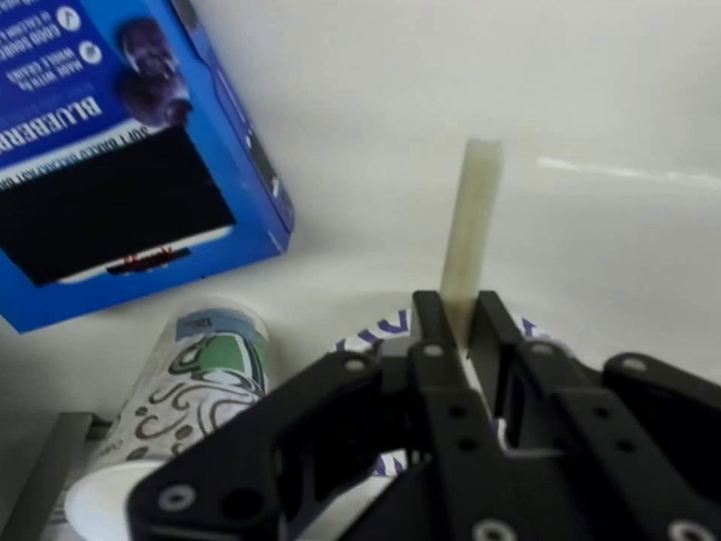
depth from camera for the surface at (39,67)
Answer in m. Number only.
0.188

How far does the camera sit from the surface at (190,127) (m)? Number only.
0.205

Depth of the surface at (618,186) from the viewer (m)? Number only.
0.274

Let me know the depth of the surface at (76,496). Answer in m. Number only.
0.227

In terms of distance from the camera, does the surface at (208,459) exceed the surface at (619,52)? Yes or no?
no

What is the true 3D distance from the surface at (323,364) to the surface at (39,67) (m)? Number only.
0.152

